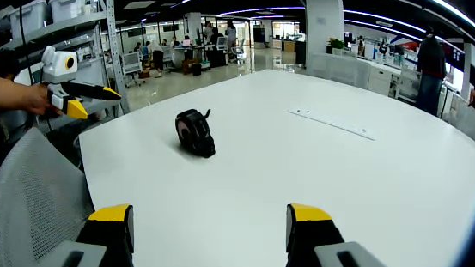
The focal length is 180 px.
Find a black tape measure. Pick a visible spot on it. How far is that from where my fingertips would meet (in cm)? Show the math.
Where the fingertips would meet: pixel (216, 203), depth ≈ 12.5 cm
Black tape measure: pixel (191, 125), depth ≈ 36.5 cm
Ahead = object depth − fingertip depth = 36.5 − 12.5 = 24.0 cm
Right of the fingertips ≈ -4.3 cm
Down from the fingertips ≈ -5.2 cm
Total distance = √(ahead² + right² + down²) = √(24.0² + (-4.3)² + (-5.2)²) = 24.9 cm
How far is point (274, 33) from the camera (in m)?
5.072
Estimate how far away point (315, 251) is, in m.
0.078
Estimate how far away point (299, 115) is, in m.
0.520
